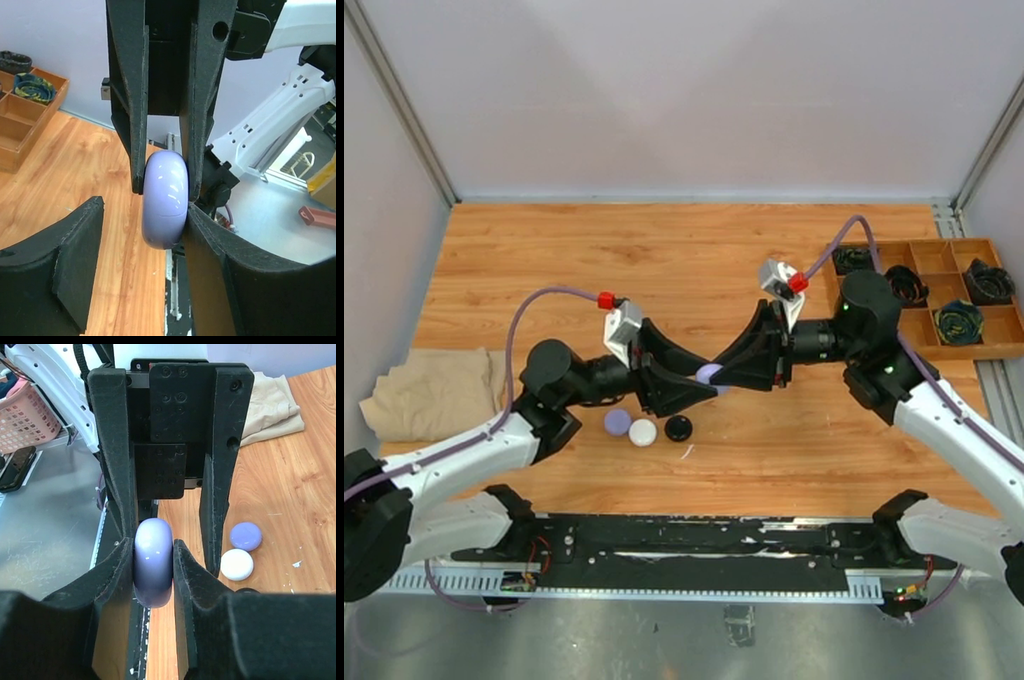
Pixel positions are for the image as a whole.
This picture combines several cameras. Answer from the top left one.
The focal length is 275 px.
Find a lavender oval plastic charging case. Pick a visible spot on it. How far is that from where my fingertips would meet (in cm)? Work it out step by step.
Where the fingertips would meet: pixel (139, 204), depth ≈ 14.9 cm
Lavender oval plastic charging case: pixel (165, 199), depth ≈ 11.5 cm
Forward = object depth − fingertip depth = 11.5 − 14.9 = -3.4 cm
Right of the fingertips ≈ 1.1 cm
Down from the fingertips ≈ -0.6 cm
Total distance = √(forward² + right² + down²) = √((-3.4)² + 1.1² + (-0.6)²) = 3.6 cm
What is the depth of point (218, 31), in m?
0.136
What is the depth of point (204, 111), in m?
0.132
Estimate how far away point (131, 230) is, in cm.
47.6
